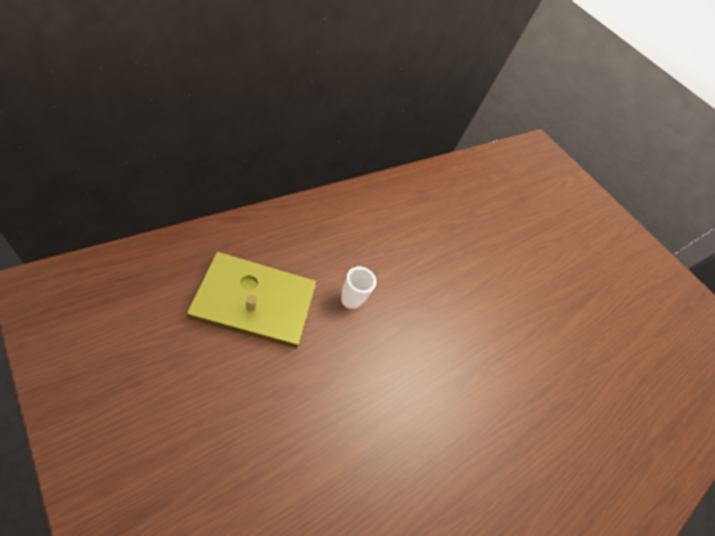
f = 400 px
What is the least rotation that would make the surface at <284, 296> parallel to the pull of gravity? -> 90°.
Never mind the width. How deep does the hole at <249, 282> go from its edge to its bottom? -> 1cm.
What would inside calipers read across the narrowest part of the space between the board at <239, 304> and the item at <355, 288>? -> 5cm.
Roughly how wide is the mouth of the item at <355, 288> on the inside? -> 4cm.
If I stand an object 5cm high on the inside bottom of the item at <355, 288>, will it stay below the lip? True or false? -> True.
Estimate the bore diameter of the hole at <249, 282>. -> 3cm.
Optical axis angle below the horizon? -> 53°.
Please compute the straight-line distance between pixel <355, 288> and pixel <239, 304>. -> 21cm.
